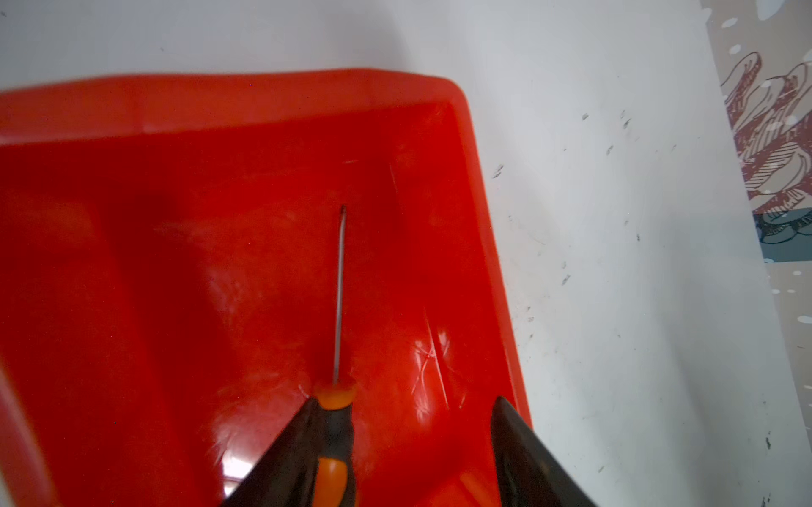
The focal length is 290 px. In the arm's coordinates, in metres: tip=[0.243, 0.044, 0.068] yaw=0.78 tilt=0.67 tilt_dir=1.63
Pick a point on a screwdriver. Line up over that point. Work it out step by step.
Screwdriver: pixel (334, 492)
Where the gripper would land: (350, 359)
Offset right in the image ~ -0.015 m
Offset up in the image ~ -0.039 m
Image right, in the arm's axes = (cos(yaw), sin(yaw)) = (cos(0.78), sin(0.78)) = (0.711, 0.703)
Image up, in the arm's axes = (-sin(yaw), cos(yaw)) = (-0.703, 0.711)
Move = offset right * image right + offset up * image up = -0.015 * (0.711, 0.703) + (-0.039) * (-0.703, 0.711) = (0.017, -0.038) m
New position = tip + move = (0.243, 0.044) + (0.017, -0.038) = (0.260, 0.006) m
Length of the move = sqrt(0.017**2 + (-0.038)**2) = 0.042 m
Lined up before moving (within 0.02 m)? 0.042 >= 0.02, so no
